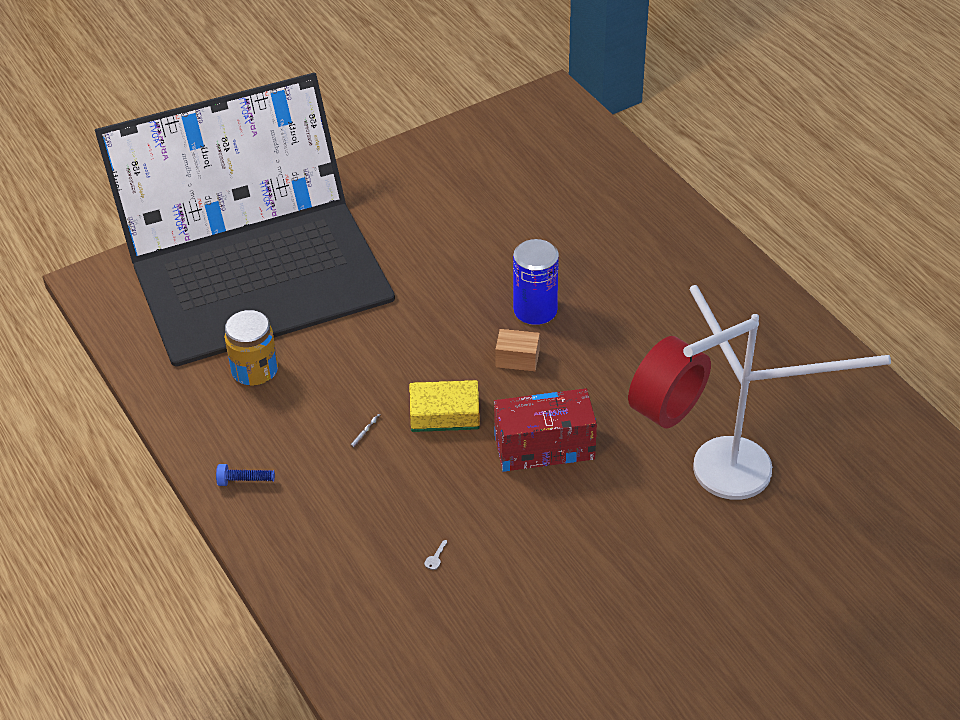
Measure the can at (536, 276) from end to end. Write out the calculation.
Real span ≈ 13.1 cm
Endpoints: (536, 239), (536, 324)
Span in the image = 324 - 239 = 85 px
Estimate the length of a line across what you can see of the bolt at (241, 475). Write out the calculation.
Real span ≈ 7.9 cm
Endpoints: (216, 475), (274, 475)
Span in the image = 274 - 216 = 58 px
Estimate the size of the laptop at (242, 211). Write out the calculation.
Real span ≈ 39.3 cm
Endpoints: (209, 99), (280, 335)
Span in the image = √((280 - 209)² + (335 - 99)²) = 246 px
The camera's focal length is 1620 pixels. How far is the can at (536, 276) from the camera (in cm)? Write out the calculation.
Distance from the camera = focal length × real span / span in the image = 1620 × 13.1 / 85 = 249.7 cm
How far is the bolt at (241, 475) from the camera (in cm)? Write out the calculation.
Distance from the camera = focal length × real span / span in the image = 1620 × 7.9 / 58 = 220.7 cm
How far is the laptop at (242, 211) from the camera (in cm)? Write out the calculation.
Distance from the camera = focal length × real span / span in the image = 1620 × 39.3 / 246 = 258.8 cm
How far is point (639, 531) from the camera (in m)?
2.178
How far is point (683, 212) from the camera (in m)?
2.616
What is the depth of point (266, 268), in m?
2.524
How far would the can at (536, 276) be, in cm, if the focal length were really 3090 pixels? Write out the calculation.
Distance from the camera = focal length × real span / span in the image = 3090 × 13.1 / 85 = 476.2 cm
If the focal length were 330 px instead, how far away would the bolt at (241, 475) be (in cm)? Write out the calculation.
Distance from the camera = focal length × real span / span in the image = 330 × 7.9 / 58 = 44.9 cm
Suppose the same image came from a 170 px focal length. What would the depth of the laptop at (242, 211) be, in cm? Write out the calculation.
Distance from the camera = focal length × real span / span in the image = 170 × 39.3 / 246 = 27.2 cm
